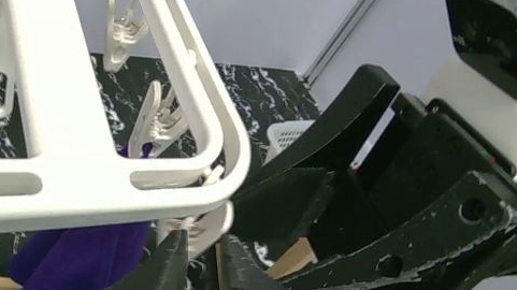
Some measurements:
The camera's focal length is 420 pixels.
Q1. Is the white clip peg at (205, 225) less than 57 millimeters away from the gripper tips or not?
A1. Yes.

